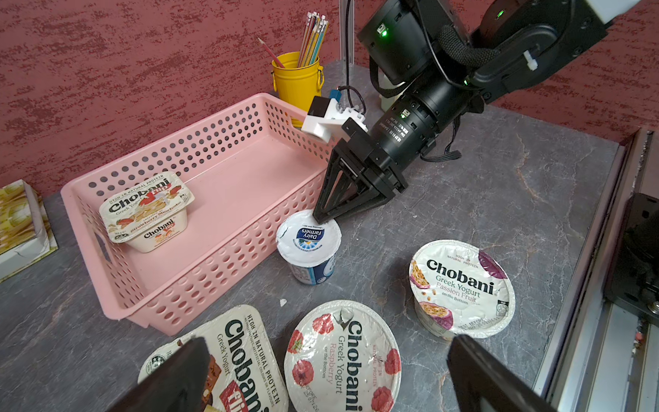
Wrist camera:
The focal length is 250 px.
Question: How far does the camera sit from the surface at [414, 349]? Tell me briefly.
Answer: Estimated at 10.3 inches.

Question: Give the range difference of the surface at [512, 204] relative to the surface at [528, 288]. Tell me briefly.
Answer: 3.3 inches farther.

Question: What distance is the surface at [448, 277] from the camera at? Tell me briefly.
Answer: Somewhere near 10.0 inches.

